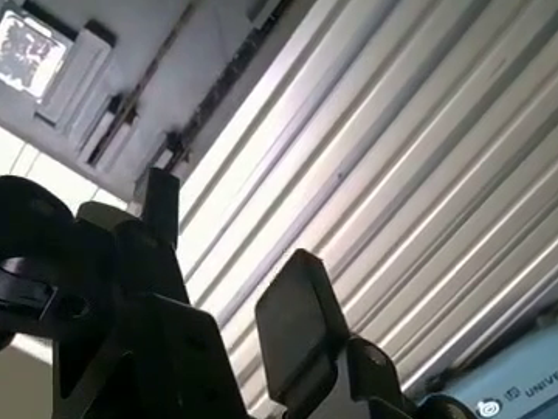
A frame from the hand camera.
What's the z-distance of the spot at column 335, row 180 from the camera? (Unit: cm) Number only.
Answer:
36.8
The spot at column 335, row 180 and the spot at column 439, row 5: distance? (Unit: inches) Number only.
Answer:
4.2
